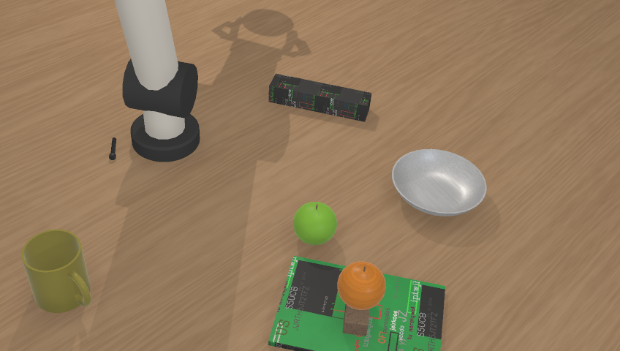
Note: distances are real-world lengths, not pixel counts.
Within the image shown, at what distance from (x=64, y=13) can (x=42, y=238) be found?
31.35 inches

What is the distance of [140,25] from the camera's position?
107.7 cm

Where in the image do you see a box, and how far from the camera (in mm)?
[319,97], 1408 mm

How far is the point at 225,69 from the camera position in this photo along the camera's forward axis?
152.5cm

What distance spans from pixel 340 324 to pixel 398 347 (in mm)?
91

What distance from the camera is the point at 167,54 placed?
45.34 inches

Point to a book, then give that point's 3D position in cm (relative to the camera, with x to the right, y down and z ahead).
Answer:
(324, 311), at (2.1, 20.2, 105.8)

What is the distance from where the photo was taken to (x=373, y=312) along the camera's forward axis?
106.2 cm

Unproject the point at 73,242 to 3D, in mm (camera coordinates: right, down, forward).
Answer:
(-347, 98, 1038)

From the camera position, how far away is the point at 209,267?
3.665 feet

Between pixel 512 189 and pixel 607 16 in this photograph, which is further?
pixel 607 16

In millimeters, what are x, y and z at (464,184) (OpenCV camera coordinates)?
(280, 17, 1284)

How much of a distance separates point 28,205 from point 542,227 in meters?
0.88

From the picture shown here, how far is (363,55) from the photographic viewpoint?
160.2 centimetres

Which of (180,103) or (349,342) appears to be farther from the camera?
(180,103)

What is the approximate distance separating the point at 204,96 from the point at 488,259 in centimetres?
65.6

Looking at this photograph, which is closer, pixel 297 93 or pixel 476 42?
pixel 297 93

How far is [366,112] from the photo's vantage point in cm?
140.9

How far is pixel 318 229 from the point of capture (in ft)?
3.68
